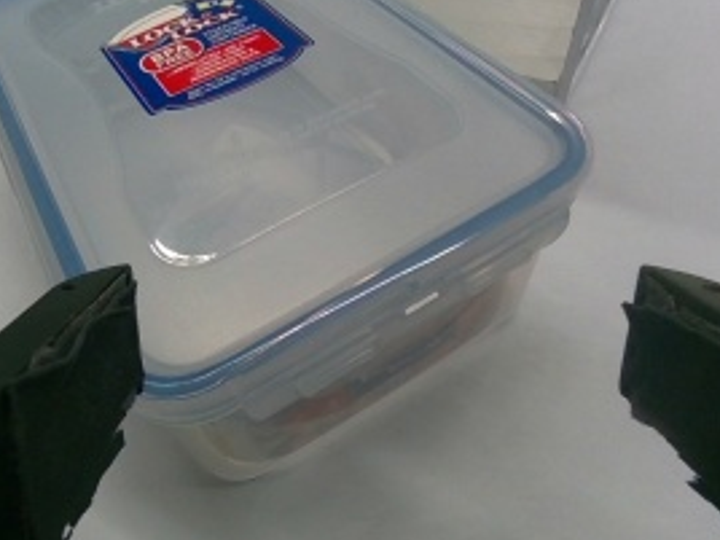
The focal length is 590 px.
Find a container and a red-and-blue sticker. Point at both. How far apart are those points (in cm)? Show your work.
Container: pixel (270, 146), depth ≈ 15.3 cm
Red-and-blue sticker: pixel (210, 44), depth ≈ 17.9 cm
Gap across the image ≈ 4.2 cm
Depth gap = 17.9 - 15.3 = 2.6 cm
Distance = √(gap across the image² + depth gap²) = √(4.2² + 2.6²) = 4.9 cm
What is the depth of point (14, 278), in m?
0.217
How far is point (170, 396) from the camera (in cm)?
11.3
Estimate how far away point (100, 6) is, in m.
0.196
